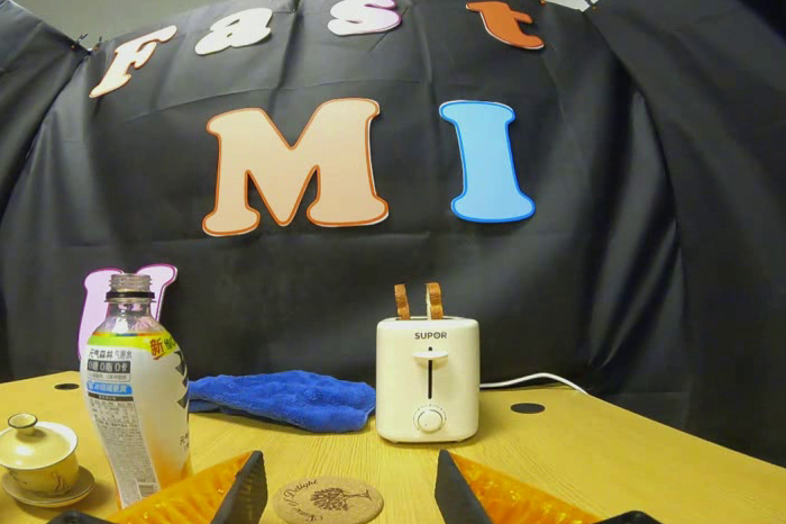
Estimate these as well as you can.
**Question:** how wide the white toaster is? In centimetres, please.
**Answer:** 13

**Question:** How far back from the lens is the bottle? In centimetres, please.
**Answer:** 17

**Question:** From this vantage point, how far off is the blue cloth? In centimetres, please.
**Answer:** 53

**Question:** Which is at less depth: the round cork coaster or the white toaster?
**Answer:** round cork coaster

